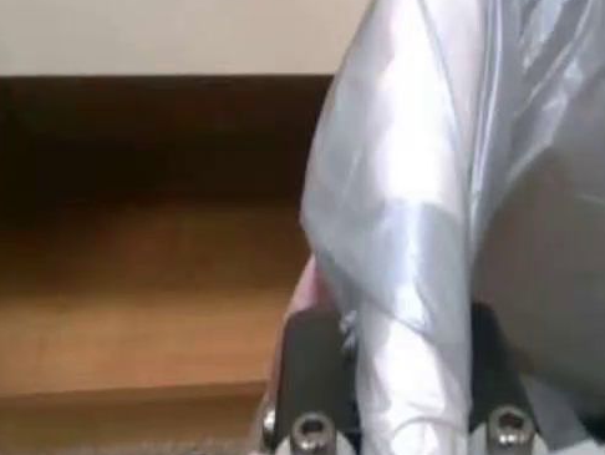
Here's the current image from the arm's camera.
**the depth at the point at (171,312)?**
Roughly 22.6 inches.

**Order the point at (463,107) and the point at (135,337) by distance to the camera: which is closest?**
The point at (463,107), it seems.

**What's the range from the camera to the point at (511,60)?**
The depth is 4.7 inches.

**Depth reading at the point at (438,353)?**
It's 4.0 inches away.

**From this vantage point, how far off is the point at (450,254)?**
Depth: 4.1 inches.

